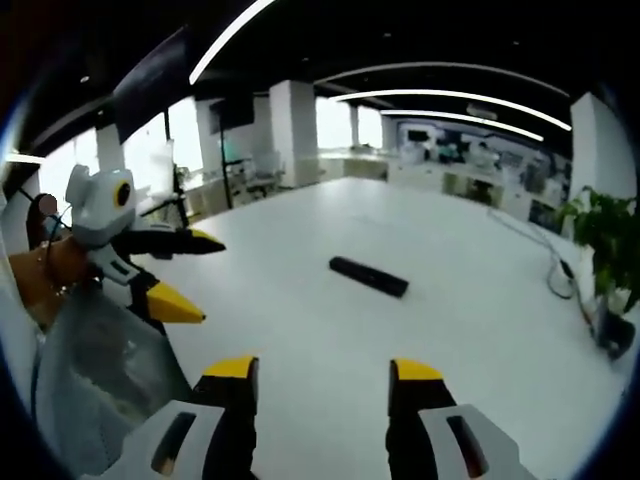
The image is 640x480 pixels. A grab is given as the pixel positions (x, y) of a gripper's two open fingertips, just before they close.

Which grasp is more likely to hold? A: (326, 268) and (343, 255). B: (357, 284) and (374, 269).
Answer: B

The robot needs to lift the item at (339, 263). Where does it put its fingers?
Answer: [[339, 279], [360, 261]]

